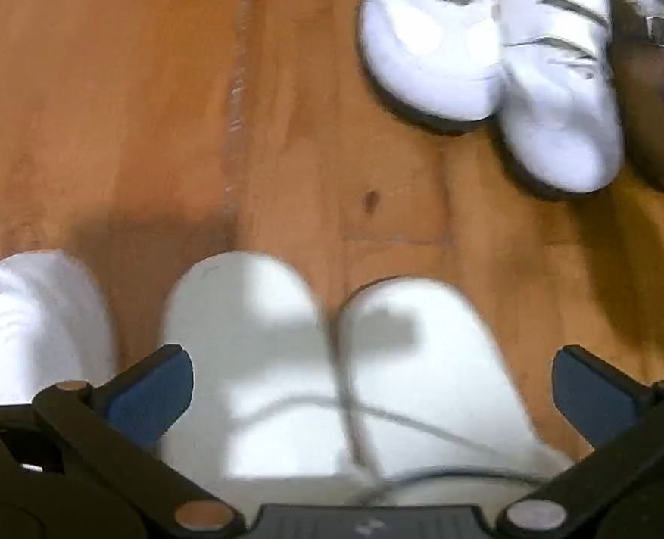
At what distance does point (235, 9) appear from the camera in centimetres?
36.5

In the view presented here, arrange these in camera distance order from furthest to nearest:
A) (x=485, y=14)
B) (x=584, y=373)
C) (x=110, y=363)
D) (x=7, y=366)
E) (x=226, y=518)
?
(x=485, y=14)
(x=110, y=363)
(x=7, y=366)
(x=584, y=373)
(x=226, y=518)

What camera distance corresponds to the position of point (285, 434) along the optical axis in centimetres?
25.9

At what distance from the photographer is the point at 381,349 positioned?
0.282 m

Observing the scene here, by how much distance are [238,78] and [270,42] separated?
4.0 centimetres

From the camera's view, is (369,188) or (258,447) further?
(369,188)

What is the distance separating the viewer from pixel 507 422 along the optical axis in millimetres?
277

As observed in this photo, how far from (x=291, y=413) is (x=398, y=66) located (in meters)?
0.220

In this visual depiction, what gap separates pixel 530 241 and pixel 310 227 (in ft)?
0.469

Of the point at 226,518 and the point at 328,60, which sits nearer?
the point at 226,518

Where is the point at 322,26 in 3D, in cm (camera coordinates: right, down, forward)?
(-0.9, -17.2, 37.6)

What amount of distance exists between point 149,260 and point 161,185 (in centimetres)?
4.6

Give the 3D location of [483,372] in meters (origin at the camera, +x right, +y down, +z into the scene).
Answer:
(0.079, 0.055, 0.285)

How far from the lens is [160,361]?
0.122 metres

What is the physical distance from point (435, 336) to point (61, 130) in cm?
24.9

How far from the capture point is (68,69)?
32.2 centimetres

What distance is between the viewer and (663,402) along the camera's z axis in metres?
0.083

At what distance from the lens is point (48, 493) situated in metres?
0.063

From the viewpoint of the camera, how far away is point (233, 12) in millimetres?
364

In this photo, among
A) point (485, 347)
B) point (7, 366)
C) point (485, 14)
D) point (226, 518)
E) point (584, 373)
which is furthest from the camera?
point (485, 14)

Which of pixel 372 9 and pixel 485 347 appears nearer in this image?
pixel 485 347

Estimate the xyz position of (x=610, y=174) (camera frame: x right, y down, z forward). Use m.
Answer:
(0.190, -0.063, 0.348)

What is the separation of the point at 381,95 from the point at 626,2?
8.63 inches
